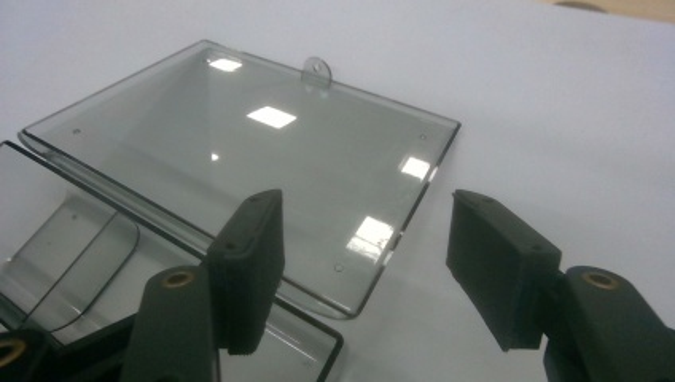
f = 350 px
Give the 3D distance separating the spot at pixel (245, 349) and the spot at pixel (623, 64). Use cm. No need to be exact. ~25 cm
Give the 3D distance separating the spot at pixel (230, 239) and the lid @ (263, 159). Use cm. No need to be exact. ~13 cm
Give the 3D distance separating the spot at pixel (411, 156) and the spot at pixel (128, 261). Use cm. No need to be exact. ~16 cm
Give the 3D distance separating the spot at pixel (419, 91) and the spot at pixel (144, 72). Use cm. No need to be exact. ~19 cm
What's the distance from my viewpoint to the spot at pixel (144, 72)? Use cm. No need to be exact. The depth is 24 cm.
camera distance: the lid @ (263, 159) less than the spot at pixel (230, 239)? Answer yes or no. No
